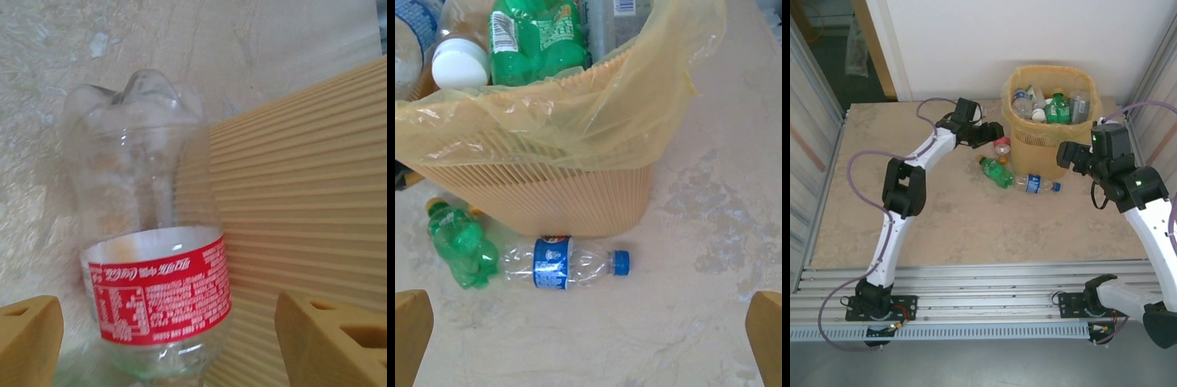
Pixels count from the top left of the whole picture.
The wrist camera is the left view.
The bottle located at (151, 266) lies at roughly 10.9 cm from the camera.
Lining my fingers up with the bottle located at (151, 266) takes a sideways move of 0.5 cm to the left.
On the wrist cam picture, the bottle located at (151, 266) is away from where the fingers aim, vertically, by 0.1 cm up.
